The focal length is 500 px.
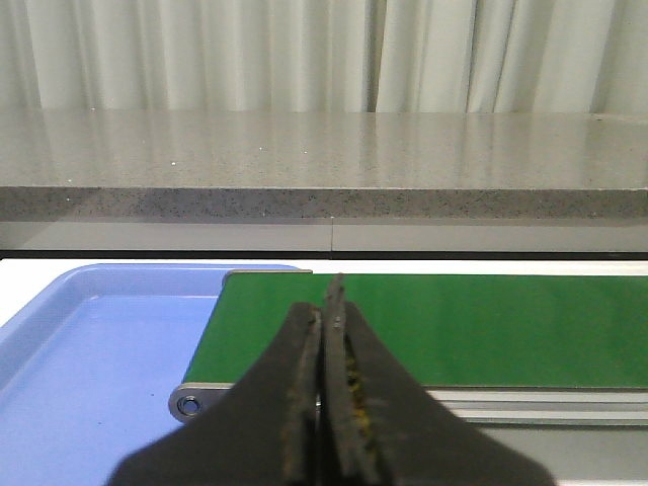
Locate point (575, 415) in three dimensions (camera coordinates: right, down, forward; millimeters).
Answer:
(154, 120, 308)

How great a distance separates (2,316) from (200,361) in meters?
0.296

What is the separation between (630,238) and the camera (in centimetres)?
63.6

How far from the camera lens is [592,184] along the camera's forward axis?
61.5 cm

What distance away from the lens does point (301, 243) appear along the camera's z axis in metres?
0.639

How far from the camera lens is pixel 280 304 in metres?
0.399

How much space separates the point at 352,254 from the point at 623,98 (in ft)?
3.214

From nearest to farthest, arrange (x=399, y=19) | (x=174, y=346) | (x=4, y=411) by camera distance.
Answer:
1. (x=4, y=411)
2. (x=174, y=346)
3. (x=399, y=19)

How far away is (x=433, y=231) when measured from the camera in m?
0.632

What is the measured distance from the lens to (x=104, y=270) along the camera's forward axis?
53.2 cm

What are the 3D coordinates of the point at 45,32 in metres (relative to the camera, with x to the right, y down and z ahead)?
(-0.624, -0.419, 1.116)

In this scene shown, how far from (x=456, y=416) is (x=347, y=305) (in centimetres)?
4.8

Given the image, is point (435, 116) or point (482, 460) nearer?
point (482, 460)

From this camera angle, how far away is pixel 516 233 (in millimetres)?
633

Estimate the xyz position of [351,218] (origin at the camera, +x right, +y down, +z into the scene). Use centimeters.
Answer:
(3.4, -0.3, 61.8)

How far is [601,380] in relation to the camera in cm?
31.3

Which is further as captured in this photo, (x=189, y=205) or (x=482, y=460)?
(x=189, y=205)

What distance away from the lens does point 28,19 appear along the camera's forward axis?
1.105 metres

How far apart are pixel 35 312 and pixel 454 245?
47.0 cm

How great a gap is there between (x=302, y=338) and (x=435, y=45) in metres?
1.184

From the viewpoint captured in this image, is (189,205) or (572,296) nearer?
(572,296)

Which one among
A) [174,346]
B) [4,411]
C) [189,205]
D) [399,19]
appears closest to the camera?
[4,411]

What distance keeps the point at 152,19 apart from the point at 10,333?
90.3 cm
